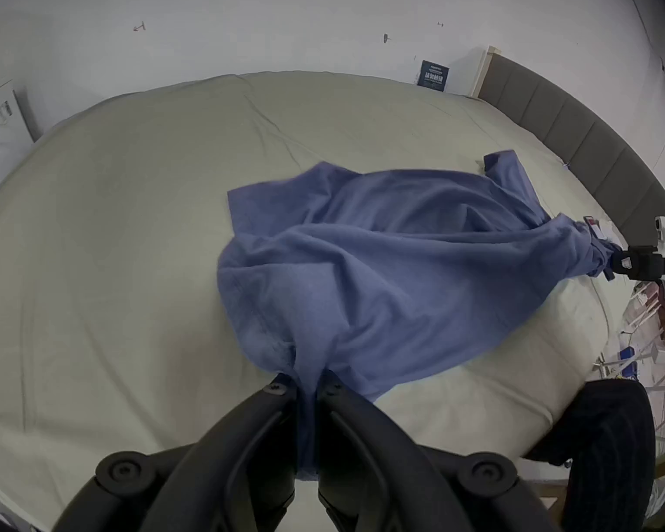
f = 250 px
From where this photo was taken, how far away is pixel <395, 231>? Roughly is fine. Roughly 10 in.
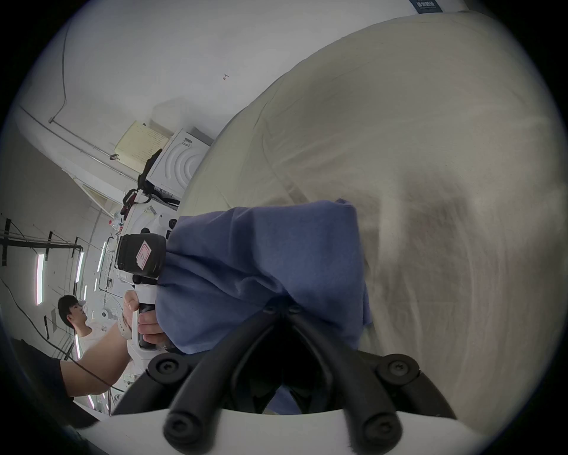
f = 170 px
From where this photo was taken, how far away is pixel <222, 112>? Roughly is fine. Roughly 42 in.
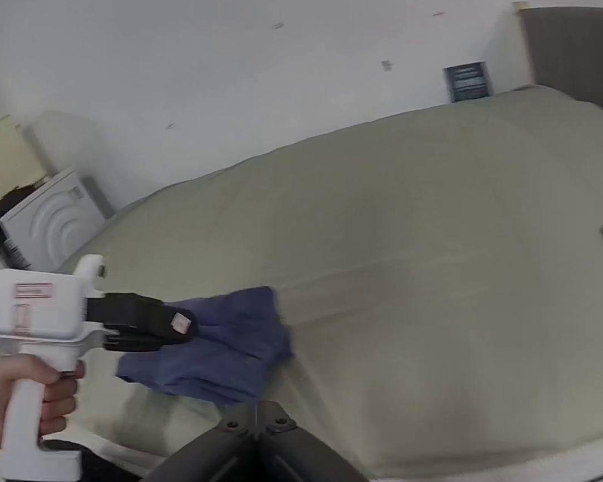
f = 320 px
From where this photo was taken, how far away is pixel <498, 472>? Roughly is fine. Roughly 8 in.
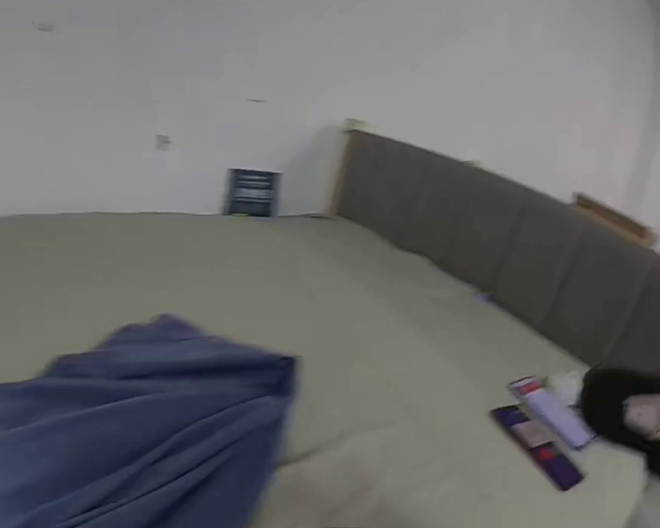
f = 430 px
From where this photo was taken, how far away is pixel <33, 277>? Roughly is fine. Roughly 23 in.
